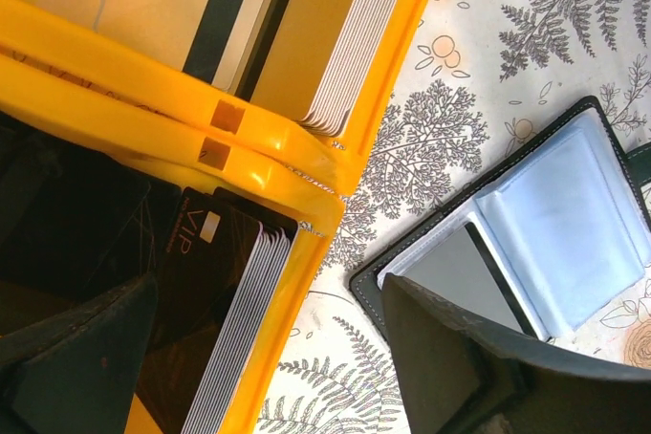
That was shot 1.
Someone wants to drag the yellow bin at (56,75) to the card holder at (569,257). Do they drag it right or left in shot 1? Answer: right
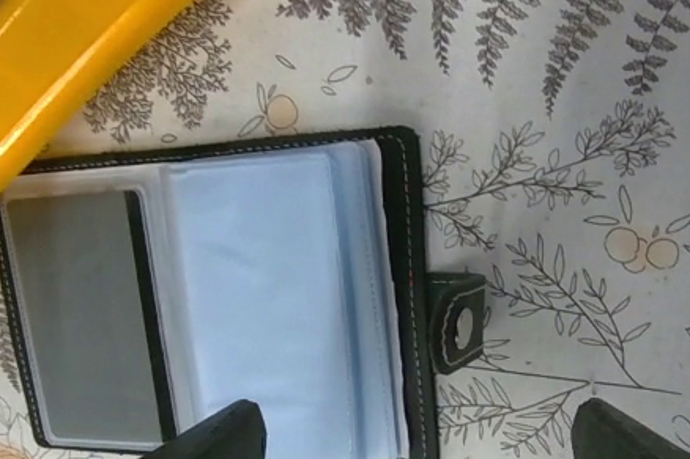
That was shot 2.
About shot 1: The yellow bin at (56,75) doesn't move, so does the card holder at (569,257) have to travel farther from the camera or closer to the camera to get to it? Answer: closer
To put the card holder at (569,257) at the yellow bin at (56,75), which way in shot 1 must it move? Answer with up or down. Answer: up
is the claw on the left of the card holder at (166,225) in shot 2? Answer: nope
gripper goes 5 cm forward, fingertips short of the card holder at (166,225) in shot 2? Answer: yep
